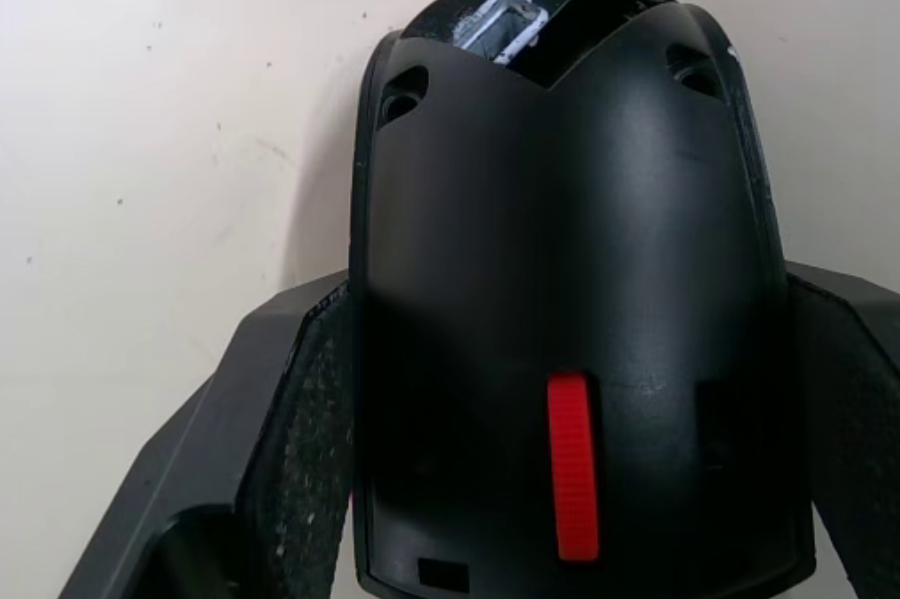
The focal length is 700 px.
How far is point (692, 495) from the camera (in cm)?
7.7
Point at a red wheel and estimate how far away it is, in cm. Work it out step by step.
Position in the image: (577, 464)
Endpoints: (567, 373), (579, 561)
Size in pixels = √((579 - 567)² + (561 - 373)²) = 188 px
True size ≈ 1.9 cm
Distance from the camera = focal length × true size / size in pixels = 700 × 1.9 / 188 = 7.1 cm
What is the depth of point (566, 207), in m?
0.09
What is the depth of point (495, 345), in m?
0.08
